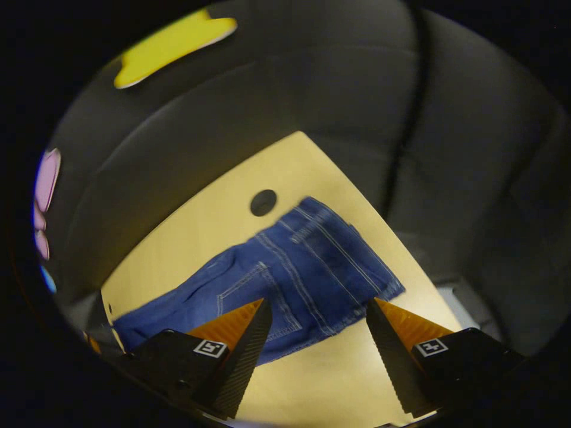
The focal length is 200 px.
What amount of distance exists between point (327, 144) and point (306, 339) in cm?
43.1

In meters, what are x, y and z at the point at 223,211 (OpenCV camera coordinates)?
(-0.122, -0.006, 0.362)

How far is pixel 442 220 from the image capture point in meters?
0.366

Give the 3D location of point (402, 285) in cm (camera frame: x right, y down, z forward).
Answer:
(14.1, 10.1, 18.7)

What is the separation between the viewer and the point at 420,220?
411mm

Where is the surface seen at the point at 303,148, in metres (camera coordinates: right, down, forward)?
(0.034, -0.152, 0.369)

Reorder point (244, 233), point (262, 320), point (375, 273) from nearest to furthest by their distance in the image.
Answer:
1. point (262, 320)
2. point (375, 273)
3. point (244, 233)

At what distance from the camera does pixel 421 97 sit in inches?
9.31

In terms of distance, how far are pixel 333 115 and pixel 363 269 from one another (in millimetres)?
338

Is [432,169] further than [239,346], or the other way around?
[432,169]

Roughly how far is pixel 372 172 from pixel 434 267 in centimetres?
39.5

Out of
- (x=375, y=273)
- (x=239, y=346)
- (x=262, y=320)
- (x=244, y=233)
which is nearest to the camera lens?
(x=239, y=346)

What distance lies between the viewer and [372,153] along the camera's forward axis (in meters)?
0.414

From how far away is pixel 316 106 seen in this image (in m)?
0.321

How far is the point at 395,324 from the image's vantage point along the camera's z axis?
0.082 metres

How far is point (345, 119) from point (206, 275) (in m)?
0.439

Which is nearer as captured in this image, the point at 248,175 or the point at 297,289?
the point at 297,289

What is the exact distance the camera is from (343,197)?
284 millimetres

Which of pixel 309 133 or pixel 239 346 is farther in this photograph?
pixel 309 133

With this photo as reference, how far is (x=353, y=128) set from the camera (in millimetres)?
363

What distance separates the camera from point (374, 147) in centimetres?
39.9

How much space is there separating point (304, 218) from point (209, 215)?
20.8 cm

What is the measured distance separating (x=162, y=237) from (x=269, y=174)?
0.317m
